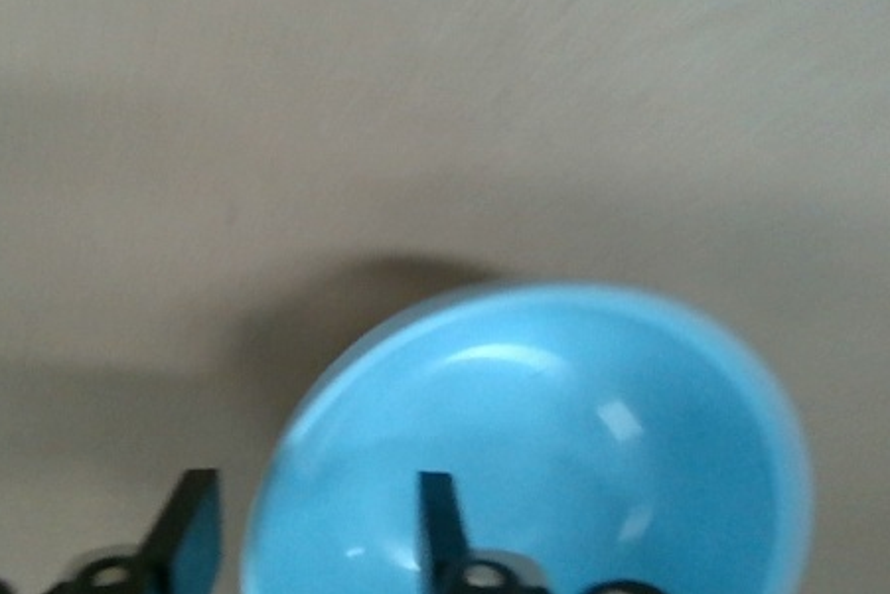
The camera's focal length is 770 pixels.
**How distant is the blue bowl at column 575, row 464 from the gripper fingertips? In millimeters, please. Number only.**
80

